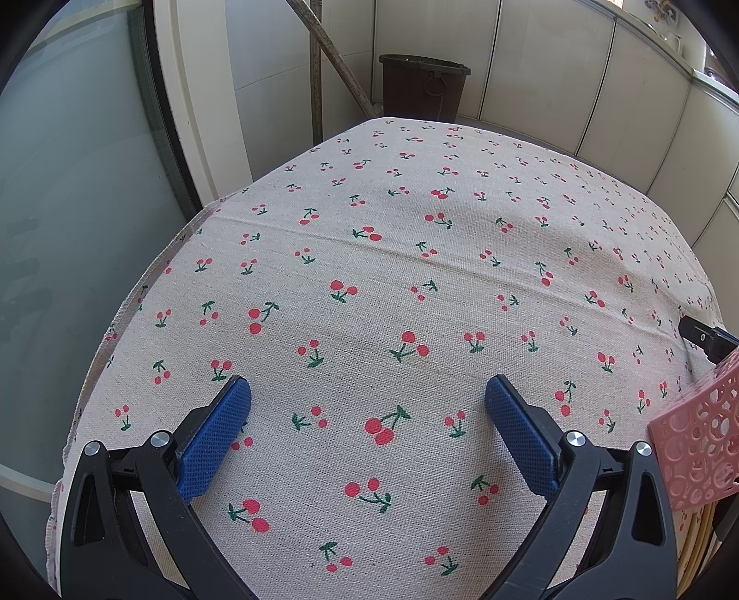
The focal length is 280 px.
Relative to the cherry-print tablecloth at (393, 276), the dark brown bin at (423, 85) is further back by 41.8 centimeters.
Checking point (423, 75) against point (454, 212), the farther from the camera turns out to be point (423, 75).
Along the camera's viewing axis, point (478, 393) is 11.5 centimeters out.
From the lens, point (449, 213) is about 17.7 centimeters away.
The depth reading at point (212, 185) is 19.7 centimeters.
